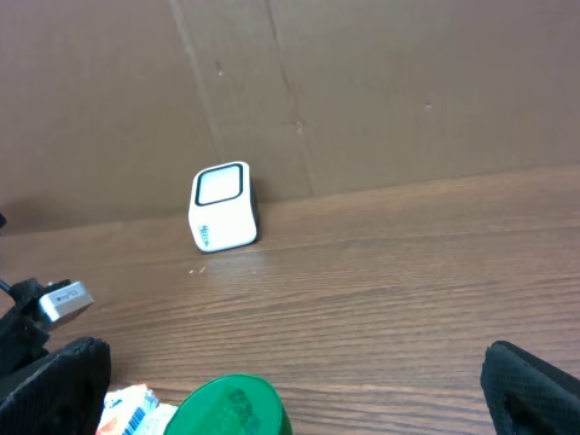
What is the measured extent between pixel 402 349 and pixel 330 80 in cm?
38.6

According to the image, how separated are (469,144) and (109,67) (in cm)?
57.0

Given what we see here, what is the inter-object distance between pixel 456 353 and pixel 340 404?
3.87 inches

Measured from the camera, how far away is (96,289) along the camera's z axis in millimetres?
546

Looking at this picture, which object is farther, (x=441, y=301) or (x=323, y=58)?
(x=323, y=58)

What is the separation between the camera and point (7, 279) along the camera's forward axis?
655 millimetres

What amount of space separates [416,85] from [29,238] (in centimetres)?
80.3

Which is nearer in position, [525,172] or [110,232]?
[525,172]

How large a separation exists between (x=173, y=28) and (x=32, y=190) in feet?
1.613

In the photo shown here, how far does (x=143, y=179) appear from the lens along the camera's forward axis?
724mm

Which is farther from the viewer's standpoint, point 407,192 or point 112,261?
point 112,261

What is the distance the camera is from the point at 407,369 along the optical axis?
30.0cm

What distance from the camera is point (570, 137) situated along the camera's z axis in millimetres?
511

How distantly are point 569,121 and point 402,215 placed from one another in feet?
0.824

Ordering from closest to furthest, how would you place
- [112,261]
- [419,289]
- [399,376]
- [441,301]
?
[399,376] → [441,301] → [419,289] → [112,261]

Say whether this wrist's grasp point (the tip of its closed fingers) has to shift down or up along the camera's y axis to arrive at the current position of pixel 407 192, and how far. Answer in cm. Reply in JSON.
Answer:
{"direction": "up", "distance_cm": 7.1}

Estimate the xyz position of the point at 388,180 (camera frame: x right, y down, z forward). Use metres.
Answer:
(0.153, -0.057, 0.603)

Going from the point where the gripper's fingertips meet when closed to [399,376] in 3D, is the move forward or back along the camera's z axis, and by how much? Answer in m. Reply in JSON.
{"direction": "forward", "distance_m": 0.201}

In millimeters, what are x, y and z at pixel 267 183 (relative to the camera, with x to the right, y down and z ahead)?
(-37, -58, 659)

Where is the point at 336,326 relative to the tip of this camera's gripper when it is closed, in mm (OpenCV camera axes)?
(41, 66, 265)

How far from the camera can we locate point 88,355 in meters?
0.088

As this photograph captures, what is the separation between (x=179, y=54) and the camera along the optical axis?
0.593 meters

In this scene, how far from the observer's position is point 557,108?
0.499 m

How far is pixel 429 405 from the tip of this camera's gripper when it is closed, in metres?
0.220

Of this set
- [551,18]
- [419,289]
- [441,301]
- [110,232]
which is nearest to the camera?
[441,301]

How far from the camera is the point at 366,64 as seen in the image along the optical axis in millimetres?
532

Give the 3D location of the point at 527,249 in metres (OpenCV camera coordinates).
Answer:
(0.239, 0.032, 0.387)
